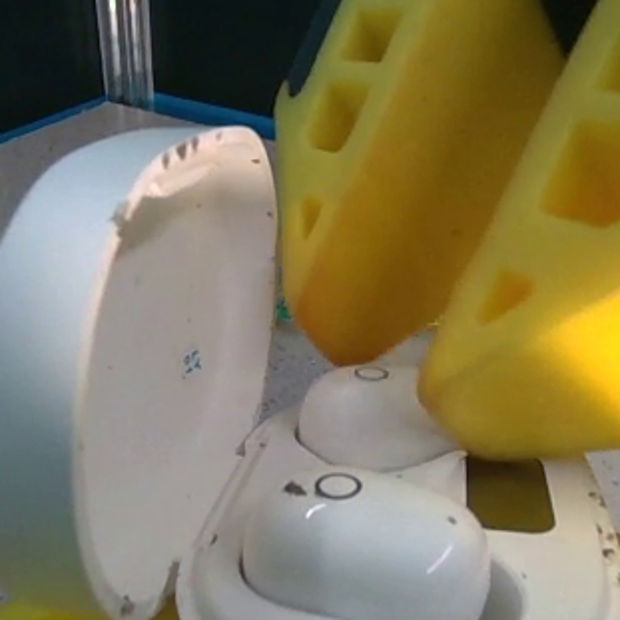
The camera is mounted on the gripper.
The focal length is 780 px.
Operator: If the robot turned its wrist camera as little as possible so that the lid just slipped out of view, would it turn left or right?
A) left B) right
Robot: B
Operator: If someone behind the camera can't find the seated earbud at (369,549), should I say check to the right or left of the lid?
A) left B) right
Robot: B
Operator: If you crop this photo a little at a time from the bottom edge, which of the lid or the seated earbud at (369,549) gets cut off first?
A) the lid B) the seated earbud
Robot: B
